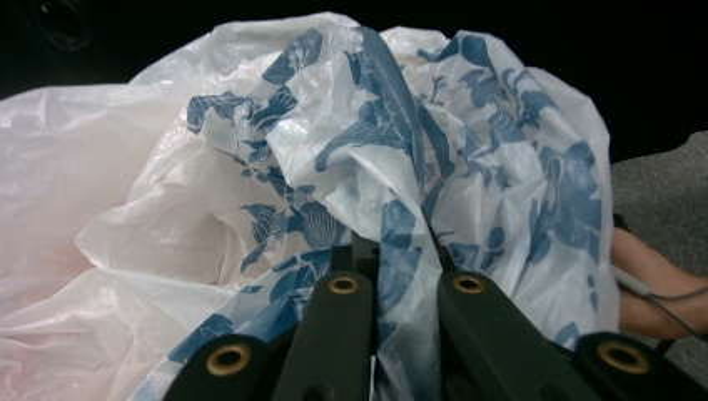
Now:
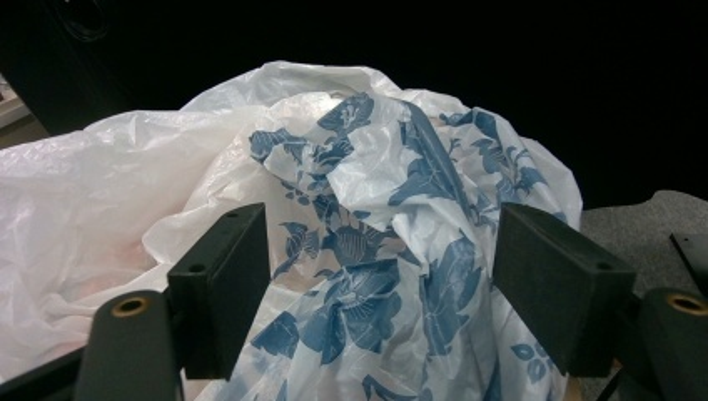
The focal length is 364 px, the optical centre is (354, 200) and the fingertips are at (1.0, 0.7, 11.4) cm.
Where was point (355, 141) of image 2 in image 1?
[297, 90]
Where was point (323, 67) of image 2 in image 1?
[280, 22]
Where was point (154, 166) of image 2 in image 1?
[78, 151]
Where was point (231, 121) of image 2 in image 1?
[173, 92]
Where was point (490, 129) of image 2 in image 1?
[480, 56]
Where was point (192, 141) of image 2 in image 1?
[125, 119]
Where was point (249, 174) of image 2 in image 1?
[195, 152]
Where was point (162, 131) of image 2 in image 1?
[84, 109]
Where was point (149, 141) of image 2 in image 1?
[68, 122]
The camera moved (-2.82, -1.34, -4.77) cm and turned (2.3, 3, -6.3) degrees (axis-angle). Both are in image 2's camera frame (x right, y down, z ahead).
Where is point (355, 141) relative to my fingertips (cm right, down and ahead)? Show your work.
Same point in image 1: (297, 90)
Lens distortion: small
Corrected for the turn = (297, 90) rotated by (-2.3, -3, 6.3) degrees = (290, 98)
Shift in x = 290 - 355 = -65 px
Pixels from centre = 290 - 354 = -64 px
Depth = (focal length * move right - pixels from centre * move ahead) / shift = (364 * (-2.82) - (-64) * (-4.77)) / (-65) = (-1026.48 - 305.28) / (-65) = -1331.76 / (-65) = 20.5 cm
Right of the camera = (x - centre x) * depth / focal length = (355 - 354) * 20.5 / 364 = 0.1 cm
Down from the camera = (y - centre y) * depth / focal length = (141 - 200) * 20.5 / 364 = -3.3 cm
Offset = (right, down, depth) - fingertips = (0.1, -3.3, 20.5) - (1.0, 0.7, 11.4) = (-0.9, -4.0, 9.1) cm
If I closed now, would that point be between the fingertips? no
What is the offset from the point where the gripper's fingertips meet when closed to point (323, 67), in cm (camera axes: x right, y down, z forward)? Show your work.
Same point in image 1: (280, 22)
Lens distortion: small
Corrected for the turn = (280, 22) rotated by (-2.3, -3, 6.3) degrees = (281, 30)
Shift in x = 281 - 323 = -42 px
Pixels from centre = 281 - 354 = -73 px
Depth = (focal length * move right - pixels from centre * move ahead) / shift = (364 * (-2.82) - (-73) * (-4.77)) / (-42) = (-1026.48 - 348.21) / (-42) = -1374.69 / (-42) = 32.7 cm
Right of the camera = (x - centre x) * depth / focal length = (323 - 354) * 32.7 / 364 = -2.8 cm
Down from the camera = (y - centre y) * depth / focal length = (67 - 200) * 32.7 / 364 = -11.9 cm
Offset = (right, down, depth) - fingertips = (-2.8, -11.9, 32.7) - (1.0, 0.7, 11.4) = (-3.8, -12.6, 21.3) cm
If I closed now, would that point be between the fingertips? no
